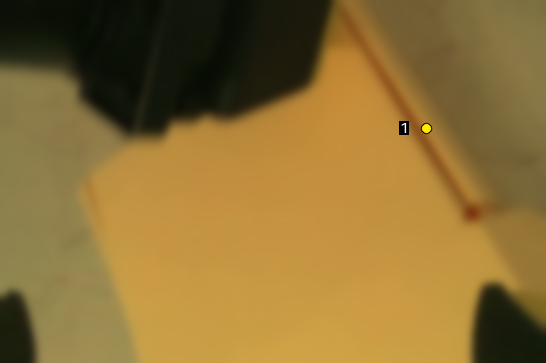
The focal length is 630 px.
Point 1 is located 13.5 cm from the end effector's fingertips.
